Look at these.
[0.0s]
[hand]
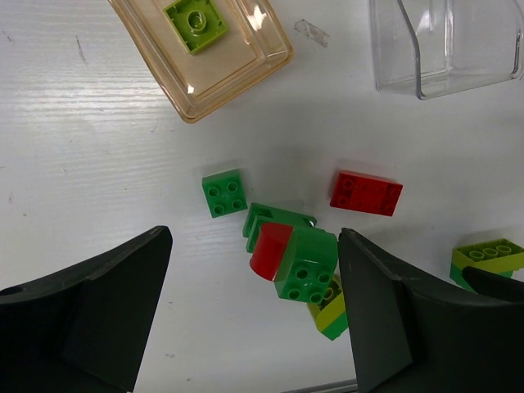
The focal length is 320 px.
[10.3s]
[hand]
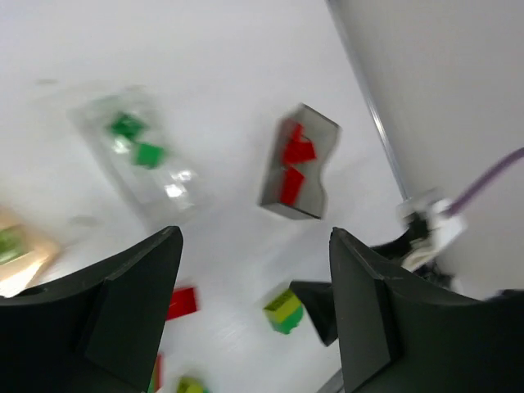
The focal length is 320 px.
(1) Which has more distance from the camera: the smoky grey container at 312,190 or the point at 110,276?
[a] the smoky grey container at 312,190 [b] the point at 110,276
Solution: a
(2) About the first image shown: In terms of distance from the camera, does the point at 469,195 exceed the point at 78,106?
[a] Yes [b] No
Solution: a
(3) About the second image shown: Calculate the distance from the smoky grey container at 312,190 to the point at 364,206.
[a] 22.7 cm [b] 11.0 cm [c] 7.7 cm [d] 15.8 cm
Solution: d
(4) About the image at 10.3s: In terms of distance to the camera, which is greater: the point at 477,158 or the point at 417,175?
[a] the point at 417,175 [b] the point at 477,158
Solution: a
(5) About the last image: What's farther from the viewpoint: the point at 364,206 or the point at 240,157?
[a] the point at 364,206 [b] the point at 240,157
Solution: a
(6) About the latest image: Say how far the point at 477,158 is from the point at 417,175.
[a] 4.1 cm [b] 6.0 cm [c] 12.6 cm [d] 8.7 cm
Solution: c
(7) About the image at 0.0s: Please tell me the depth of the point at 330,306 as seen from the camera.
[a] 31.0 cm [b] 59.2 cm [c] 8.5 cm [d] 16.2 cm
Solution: a
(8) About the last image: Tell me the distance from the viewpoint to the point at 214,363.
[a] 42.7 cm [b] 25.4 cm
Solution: a
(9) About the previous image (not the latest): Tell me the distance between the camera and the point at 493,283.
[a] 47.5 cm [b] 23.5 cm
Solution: b
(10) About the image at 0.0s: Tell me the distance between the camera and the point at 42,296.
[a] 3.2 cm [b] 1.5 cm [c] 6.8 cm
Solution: c
